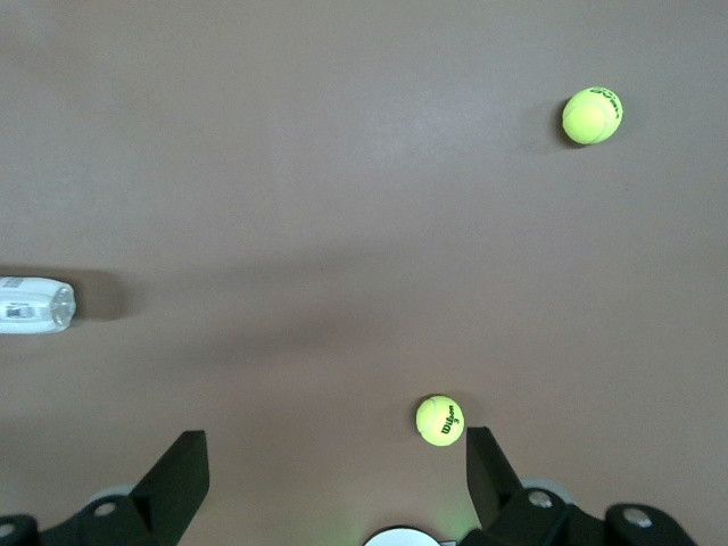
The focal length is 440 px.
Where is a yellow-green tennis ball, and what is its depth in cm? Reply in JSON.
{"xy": [593, 113], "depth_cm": 52.4}
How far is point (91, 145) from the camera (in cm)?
59.7
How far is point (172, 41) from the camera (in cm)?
56.8
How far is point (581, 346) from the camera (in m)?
0.647
